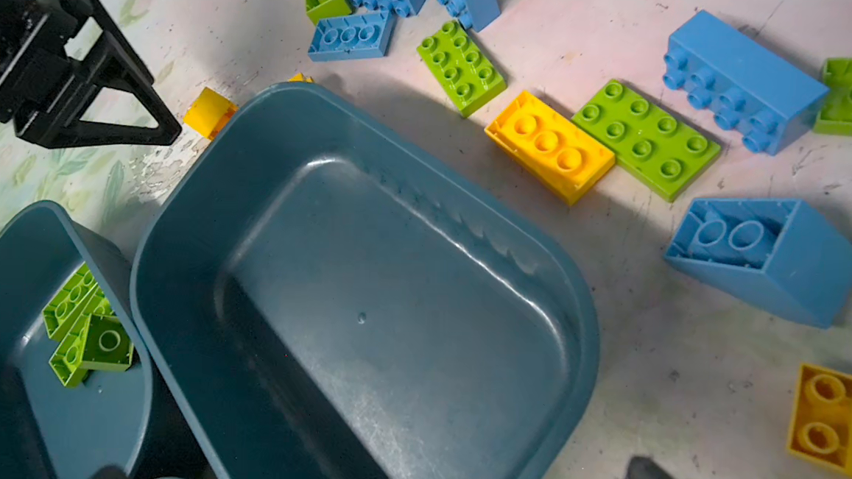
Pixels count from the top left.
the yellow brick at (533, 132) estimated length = 66 millimetres
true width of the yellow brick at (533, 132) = 32 millimetres
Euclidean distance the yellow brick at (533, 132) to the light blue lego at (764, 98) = 100 millimetres
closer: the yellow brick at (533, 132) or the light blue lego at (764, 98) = the light blue lego
